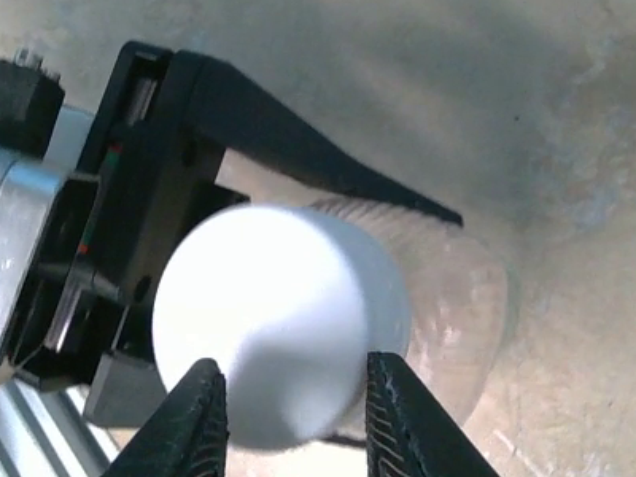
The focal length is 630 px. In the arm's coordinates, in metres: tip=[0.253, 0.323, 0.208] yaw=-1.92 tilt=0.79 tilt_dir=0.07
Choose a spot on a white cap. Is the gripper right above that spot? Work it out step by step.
White cap: at (280, 309)
Where the gripper would land: (297, 389)
Offset right in the image ≈ -0.002 m
Offset up in the image ≈ 0.012 m
Image right, in the arm's axes = (cos(yaw), sin(yaw)) = (cos(-1.92), sin(-1.92)) = (-0.342, -0.940)
Image up, in the arm's axes = (-sin(yaw), cos(yaw)) = (0.940, -0.342)
Move = offset right · image right + offset up · image up = -0.002 · (-0.342, -0.940) + 0.012 · (0.940, -0.342) = (0.012, -0.002) m
Target = tip + move = (0.253, 0.323) + (0.012, -0.002) = (0.265, 0.321) m
Distance to move = √(0.012² + (-0.002)²) = 0.012 m
Lined up (within 0.02 m)? 0.012 < 0.02, so yes
